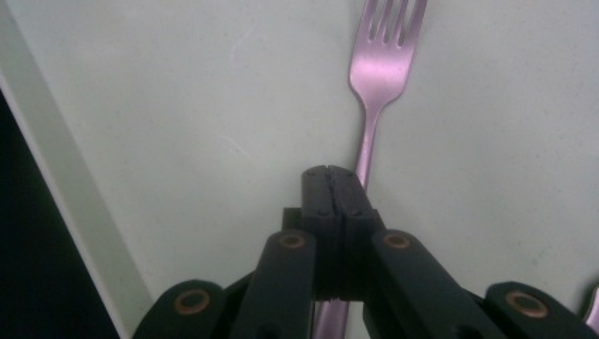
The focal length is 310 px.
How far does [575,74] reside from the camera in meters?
0.12

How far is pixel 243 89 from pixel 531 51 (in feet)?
0.39

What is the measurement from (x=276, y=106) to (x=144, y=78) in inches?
2.16

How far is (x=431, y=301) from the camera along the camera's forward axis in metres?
0.05

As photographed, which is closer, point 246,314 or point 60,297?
point 246,314

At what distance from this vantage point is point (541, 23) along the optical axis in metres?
0.12

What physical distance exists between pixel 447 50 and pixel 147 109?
0.12 metres

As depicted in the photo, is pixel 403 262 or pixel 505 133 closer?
pixel 403 262

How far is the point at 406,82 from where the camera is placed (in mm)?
122

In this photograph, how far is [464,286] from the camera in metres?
0.11

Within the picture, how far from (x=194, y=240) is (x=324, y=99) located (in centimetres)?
7.5

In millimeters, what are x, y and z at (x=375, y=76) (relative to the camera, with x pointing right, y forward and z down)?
(30, 122, -37)

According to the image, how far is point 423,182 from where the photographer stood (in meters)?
0.12

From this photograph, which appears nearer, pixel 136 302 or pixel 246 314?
pixel 246 314

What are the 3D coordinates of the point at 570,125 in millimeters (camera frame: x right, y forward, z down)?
(107, 120, -17)

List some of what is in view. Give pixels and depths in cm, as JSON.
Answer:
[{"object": "tray floor", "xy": [177, 106], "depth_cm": 12.3}, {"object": "fork", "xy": [377, 78], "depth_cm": 12.2}]

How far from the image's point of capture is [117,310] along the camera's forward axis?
10.6 centimetres

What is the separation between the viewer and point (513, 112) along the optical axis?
12.1 centimetres
